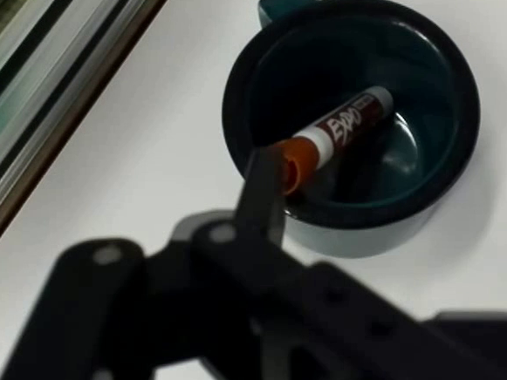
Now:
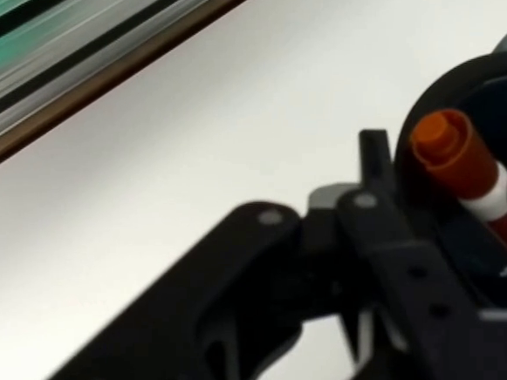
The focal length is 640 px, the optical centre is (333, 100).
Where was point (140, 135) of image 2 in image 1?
[106, 165]
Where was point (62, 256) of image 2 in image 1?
hidden
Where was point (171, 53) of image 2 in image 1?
[106, 91]
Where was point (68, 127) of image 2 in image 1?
[49, 179]
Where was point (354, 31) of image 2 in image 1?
[245, 19]
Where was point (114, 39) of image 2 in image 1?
[57, 100]
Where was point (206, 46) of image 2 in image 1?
[131, 75]
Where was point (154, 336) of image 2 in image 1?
on the gripper
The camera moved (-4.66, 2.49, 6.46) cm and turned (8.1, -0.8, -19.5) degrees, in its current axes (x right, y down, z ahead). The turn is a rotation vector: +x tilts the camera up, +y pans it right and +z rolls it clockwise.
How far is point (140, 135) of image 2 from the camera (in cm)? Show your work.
Same point in image 1: (106, 165)
Lens distortion: small
Corrected for the turn = (106, 165) rotated by (-8.1, 0.8, 19.5) degrees = (88, 176)
Disparity in x = 88 - 140 = -52 px
Pixels from centre = 88 - 333 = -245 px
Depth = (focal length × move right - pixels from centre × move ahead) / disparity = (640 × (-4.66) - (-245) × 6.46) / (-52) = (-2982.4 - (-1582.7)) / (-52) = -1399.7 / (-52) = 26.9 cm
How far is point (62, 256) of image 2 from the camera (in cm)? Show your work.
Same point in image 1: hidden, so can't triangulate
Depth ≈ 24.2 cm
